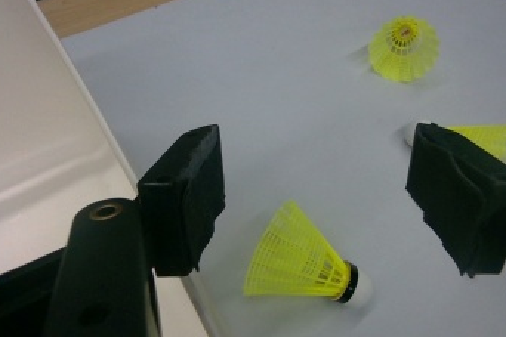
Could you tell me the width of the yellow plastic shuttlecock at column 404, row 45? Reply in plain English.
6.2 centimeters wide.
